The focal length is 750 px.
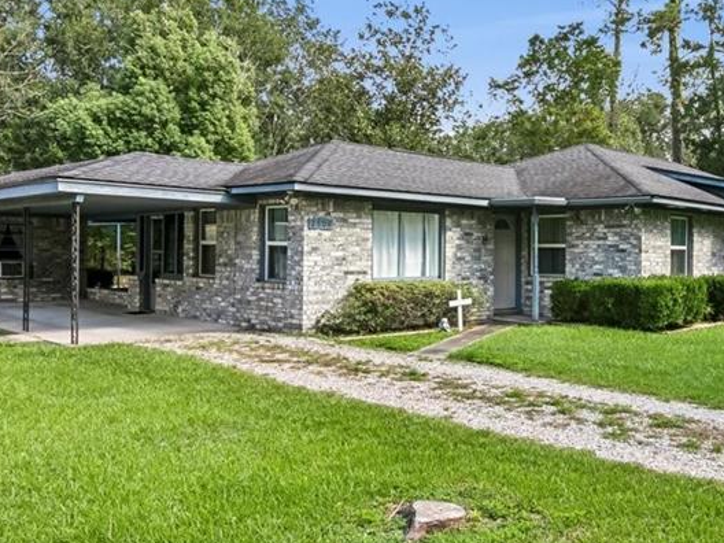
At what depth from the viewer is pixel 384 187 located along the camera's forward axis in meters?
13.6

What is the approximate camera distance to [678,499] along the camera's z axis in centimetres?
442

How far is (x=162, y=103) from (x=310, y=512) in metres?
25.2

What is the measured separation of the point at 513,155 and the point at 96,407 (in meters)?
30.0

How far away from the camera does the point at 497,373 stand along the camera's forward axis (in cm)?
926

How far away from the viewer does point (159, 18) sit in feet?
98.9

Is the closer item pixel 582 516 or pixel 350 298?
pixel 582 516

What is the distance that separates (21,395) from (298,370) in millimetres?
2926

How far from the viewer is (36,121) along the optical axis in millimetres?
28767

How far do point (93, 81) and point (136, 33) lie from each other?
15.6ft

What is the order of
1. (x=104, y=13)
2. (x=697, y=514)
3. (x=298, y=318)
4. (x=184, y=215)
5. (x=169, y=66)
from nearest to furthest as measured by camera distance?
(x=697, y=514) → (x=298, y=318) → (x=184, y=215) → (x=169, y=66) → (x=104, y=13)

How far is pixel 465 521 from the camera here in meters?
4.27

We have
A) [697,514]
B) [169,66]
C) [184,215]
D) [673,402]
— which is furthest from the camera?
[169,66]

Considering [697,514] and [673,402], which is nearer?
[697,514]

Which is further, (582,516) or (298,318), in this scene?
(298,318)

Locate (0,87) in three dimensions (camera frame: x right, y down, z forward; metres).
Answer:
(-14.10, -7.39, 33.00)

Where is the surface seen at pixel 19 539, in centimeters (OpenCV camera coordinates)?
(-175, 140, 436)

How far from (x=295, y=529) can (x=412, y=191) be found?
10.1 metres

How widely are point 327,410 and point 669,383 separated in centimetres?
389

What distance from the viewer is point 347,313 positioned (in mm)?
13201

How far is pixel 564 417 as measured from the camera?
687 cm

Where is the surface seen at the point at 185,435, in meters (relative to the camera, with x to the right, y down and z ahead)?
(-1.39, 1.33, 6.50)

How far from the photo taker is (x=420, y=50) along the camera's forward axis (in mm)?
32390
